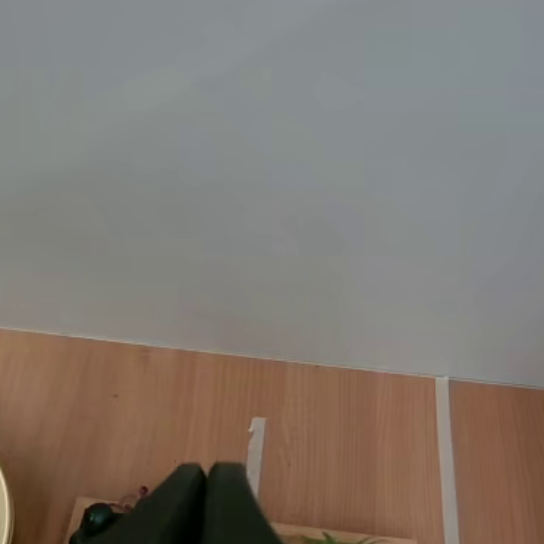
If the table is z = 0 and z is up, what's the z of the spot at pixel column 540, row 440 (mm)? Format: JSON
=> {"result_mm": 0}
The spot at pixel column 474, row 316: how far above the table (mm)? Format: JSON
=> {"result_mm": 104}
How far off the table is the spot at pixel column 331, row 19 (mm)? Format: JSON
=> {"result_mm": 330}
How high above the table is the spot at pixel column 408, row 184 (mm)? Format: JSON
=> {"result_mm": 235}
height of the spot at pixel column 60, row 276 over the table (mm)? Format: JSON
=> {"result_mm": 97}
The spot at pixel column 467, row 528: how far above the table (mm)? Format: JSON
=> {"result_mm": 0}
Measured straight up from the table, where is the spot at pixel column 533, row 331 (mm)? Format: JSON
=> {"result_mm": 94}
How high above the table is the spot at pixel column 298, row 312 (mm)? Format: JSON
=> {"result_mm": 81}
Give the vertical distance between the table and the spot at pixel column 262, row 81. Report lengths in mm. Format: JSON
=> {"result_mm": 294}
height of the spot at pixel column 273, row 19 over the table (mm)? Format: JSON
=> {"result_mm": 327}
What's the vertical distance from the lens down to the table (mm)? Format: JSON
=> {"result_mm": 469}
